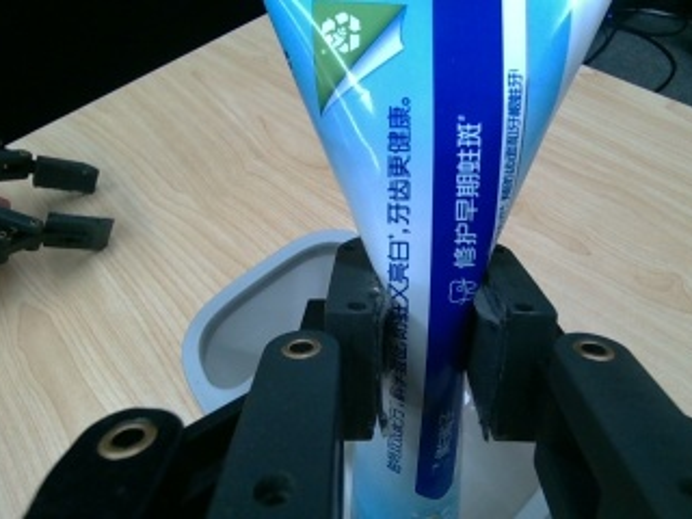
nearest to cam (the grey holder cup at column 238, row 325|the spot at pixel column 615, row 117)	The grey holder cup at column 238, row 325.
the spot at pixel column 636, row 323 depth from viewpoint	25 centimeters.
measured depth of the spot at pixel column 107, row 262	34 centimeters.
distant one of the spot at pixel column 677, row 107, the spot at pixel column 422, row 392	The spot at pixel column 677, row 107.
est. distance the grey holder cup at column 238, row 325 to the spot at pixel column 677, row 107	38 centimeters.
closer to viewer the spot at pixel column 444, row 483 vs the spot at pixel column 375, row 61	The spot at pixel column 375, row 61.
